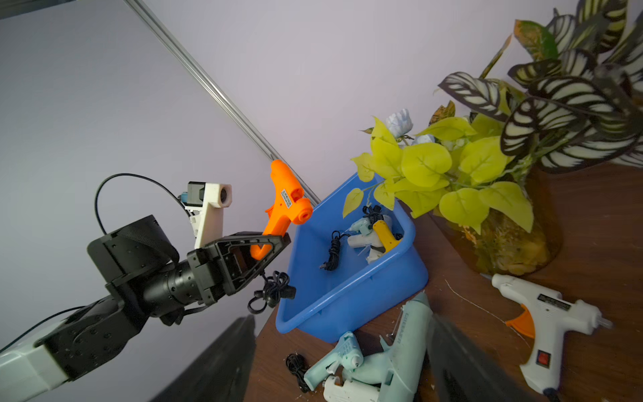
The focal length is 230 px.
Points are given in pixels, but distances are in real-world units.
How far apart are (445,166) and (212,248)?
0.941 ft

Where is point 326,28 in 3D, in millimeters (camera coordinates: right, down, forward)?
(-14, -355, 493)

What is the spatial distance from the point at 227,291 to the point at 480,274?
378 mm

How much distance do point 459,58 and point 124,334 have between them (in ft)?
2.133

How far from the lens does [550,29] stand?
0.633 ft

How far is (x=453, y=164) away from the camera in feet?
0.762

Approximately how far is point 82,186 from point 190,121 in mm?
326

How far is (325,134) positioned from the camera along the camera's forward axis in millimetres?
685

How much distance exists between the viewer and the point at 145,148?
667mm

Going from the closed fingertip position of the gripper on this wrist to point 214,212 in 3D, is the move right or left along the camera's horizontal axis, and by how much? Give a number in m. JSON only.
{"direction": "left", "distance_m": 0.169}

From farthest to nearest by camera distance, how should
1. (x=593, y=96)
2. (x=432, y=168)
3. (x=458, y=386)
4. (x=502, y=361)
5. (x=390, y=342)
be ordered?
(x=390, y=342) → (x=502, y=361) → (x=432, y=168) → (x=593, y=96) → (x=458, y=386)

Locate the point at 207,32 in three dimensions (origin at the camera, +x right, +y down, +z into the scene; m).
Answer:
(-0.370, -0.469, 0.663)

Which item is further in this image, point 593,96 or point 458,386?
point 593,96

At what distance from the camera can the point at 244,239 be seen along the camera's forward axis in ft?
0.955

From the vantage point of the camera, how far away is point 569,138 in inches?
7.09

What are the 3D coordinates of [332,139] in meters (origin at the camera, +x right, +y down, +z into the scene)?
(0.000, -0.179, 0.690)

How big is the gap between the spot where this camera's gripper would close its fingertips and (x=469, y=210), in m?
0.193

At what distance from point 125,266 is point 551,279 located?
1.816 ft

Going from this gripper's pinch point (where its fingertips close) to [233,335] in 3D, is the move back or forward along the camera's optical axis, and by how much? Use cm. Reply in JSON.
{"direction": "back", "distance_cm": 1.8}

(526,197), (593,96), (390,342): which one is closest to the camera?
(593,96)

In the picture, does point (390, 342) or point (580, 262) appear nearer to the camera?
point (580, 262)

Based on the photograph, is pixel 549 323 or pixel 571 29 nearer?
pixel 571 29

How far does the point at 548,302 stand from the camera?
0.266 m

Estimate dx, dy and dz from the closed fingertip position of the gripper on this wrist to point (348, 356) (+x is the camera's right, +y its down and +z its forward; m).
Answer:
(0.020, 0.180, 0.267)

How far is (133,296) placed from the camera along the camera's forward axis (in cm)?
28.5

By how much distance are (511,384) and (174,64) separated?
103.7 centimetres

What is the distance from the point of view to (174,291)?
294mm
